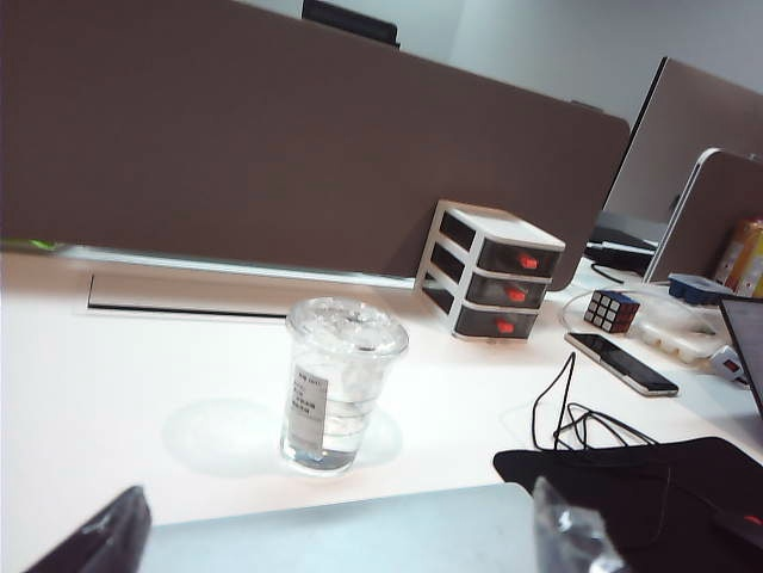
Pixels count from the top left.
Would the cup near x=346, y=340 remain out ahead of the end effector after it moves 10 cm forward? yes
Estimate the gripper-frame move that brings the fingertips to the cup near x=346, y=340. 2.6 cm left, 14.3 cm down and 25.7 cm forward
